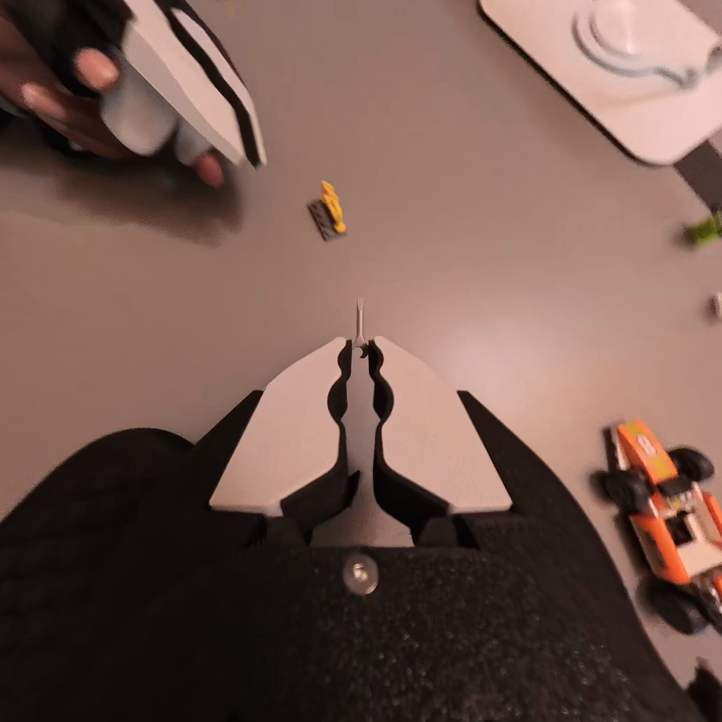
The point at <52, 98> is how far from the camera?
A) 0.300 m B) 0.158 m
B
For this photo, is the point at <556, 517> or the point at <498, 15> closer to the camera?
A) the point at <556, 517> B) the point at <498, 15>
A
Tell me which of the point at <665, 106> and the point at <490, 298> is more distant from the lens.
A) the point at <665, 106> B) the point at <490, 298>
A
depth of the point at <22, 566>
A) 0.079 m B) 0.263 m C) 0.144 m
C
How far is the point at <663, 387> from where the picture was taken?
A) 0.075 m B) 0.124 m C) 0.205 m
C
dist the point at <22, 566> to the point at <665, 106>?
A) 0.531 m B) 0.119 m C) 0.323 m D) 0.196 m
A
